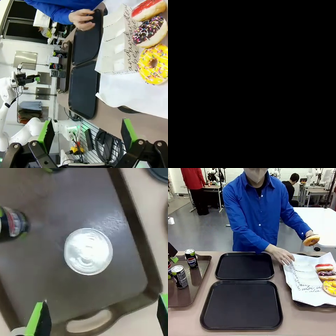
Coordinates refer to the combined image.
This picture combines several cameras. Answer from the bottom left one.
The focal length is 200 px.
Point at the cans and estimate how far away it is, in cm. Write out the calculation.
Pixel: (88, 252)
Endpoints: (64, 251), (112, 251)
Size in pixels = 112 - 64 = 48 px
Real size: about 5.3 cm
Distance from the camera = focal length * real size / size in pixels = 200 * 5.3 / 48 = 22.1 cm
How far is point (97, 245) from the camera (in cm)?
21.6
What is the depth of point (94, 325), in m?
0.337
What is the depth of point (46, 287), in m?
0.340
